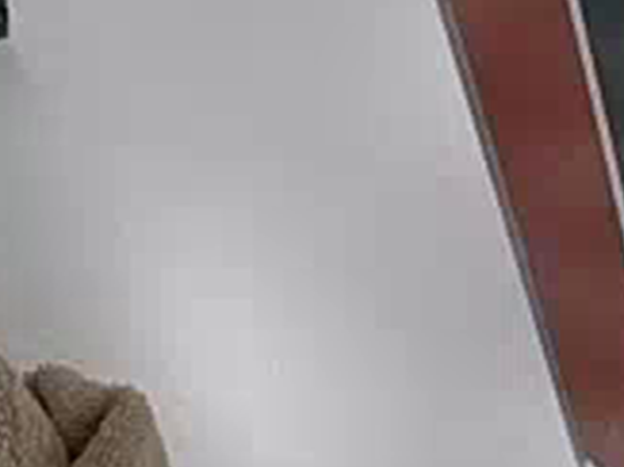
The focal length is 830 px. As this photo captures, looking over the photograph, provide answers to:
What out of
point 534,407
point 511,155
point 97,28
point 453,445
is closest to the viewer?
point 97,28

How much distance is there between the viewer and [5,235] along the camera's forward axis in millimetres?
210

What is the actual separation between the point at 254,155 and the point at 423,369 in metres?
0.14

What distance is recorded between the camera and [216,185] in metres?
0.27

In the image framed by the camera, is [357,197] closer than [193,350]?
No

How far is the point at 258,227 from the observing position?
0.29 meters

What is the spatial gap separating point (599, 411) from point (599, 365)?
0.17 m

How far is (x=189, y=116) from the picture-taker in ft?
0.86

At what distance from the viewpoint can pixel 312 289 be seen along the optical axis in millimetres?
307

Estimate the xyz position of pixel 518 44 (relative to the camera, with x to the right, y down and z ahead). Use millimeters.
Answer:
(649, -596, 2588)

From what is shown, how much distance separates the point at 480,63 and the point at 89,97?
2.42 meters

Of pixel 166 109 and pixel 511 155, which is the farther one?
pixel 511 155

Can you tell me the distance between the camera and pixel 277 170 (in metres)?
0.30

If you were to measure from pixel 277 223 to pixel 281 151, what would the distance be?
26 millimetres

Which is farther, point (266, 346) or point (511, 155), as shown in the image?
point (511, 155)

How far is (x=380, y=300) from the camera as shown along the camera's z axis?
34.4cm

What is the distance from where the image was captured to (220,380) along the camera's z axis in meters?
0.27

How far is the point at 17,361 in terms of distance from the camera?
0.21m

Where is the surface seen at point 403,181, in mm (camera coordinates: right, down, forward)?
(40, -23, 363)

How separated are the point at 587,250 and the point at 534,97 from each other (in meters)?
0.60

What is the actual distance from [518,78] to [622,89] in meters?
0.73

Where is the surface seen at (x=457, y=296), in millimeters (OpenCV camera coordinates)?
(70, 30, 397)

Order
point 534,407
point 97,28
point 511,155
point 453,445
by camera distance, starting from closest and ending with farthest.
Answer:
point 97,28 < point 453,445 < point 534,407 < point 511,155
